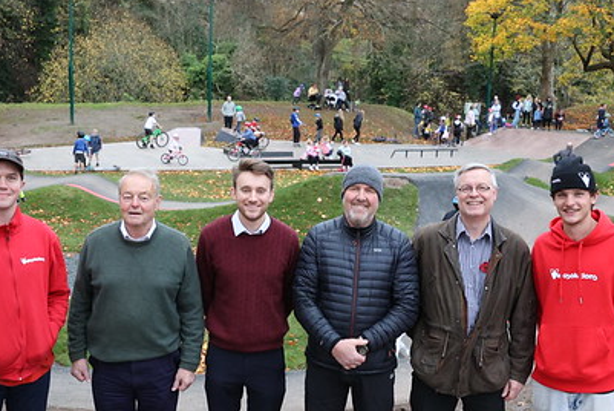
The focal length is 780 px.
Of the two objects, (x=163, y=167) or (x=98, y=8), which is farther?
(x=98, y=8)

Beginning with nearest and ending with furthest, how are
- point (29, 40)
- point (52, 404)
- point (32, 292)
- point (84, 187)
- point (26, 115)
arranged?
point (32, 292) < point (52, 404) < point (84, 187) < point (26, 115) < point (29, 40)

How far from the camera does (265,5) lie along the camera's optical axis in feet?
175

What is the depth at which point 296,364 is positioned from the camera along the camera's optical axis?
9.35m

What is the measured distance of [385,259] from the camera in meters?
4.05

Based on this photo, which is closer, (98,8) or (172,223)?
(172,223)

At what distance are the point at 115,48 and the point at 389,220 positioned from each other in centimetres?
2749

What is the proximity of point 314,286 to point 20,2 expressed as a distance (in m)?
39.2

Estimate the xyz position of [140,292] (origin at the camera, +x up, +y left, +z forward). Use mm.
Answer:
(-447, 861, 3968)

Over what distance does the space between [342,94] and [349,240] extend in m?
33.9

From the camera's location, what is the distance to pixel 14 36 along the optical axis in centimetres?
3929

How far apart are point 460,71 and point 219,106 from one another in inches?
665

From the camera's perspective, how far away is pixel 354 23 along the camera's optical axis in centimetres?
3843

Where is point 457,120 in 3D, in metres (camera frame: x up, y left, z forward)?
(4.14, -7.37, 38.85)

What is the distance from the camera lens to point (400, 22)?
4015 cm

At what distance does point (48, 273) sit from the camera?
13.2ft

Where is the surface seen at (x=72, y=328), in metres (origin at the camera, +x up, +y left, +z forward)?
(-0.66, 1.26, 4.12)

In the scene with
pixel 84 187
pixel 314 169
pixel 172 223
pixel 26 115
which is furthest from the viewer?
pixel 26 115

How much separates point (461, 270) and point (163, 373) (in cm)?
167

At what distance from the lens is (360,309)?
4.04 metres

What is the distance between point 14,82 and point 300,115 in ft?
48.6

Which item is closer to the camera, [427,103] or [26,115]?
[26,115]

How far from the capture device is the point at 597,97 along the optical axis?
52.6m
